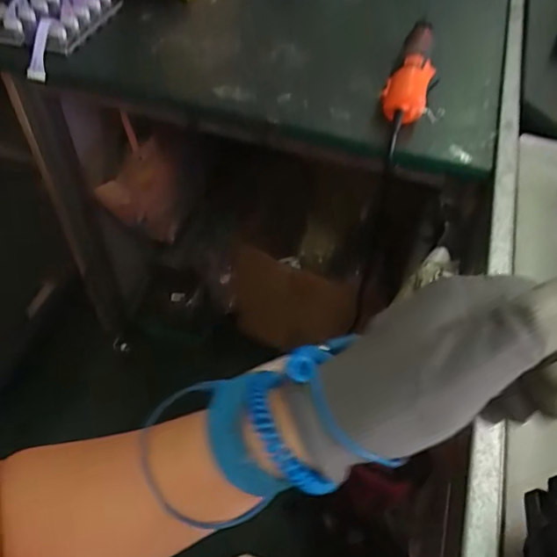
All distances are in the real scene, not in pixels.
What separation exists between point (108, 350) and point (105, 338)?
37 mm

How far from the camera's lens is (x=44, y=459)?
0.293 meters

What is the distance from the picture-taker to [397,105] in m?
0.558

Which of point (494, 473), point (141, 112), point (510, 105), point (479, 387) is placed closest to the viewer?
point (479, 387)

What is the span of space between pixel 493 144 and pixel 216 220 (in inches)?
24.79

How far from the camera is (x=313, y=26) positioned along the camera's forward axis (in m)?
0.769

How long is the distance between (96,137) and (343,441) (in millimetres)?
747

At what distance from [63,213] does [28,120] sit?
23.9cm

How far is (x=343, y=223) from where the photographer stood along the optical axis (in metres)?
1.089

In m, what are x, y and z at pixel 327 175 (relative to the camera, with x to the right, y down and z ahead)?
(0.099, -0.210, 1.036)

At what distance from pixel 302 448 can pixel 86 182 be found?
851mm

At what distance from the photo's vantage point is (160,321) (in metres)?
1.235

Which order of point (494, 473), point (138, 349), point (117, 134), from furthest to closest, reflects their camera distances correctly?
point (138, 349)
point (117, 134)
point (494, 473)

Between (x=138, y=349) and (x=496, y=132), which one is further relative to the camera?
(x=138, y=349)

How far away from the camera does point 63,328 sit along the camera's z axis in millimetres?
1326

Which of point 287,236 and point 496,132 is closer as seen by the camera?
point 496,132

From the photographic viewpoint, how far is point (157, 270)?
1.159 metres

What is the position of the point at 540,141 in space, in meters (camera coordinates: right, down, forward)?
(0.306, -0.159, 0.593)

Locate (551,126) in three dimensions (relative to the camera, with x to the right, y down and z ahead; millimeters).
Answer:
(328, -182, 611)

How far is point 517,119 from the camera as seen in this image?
599mm

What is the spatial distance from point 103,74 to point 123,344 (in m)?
0.742

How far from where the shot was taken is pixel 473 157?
1.801ft

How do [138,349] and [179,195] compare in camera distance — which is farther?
[138,349]
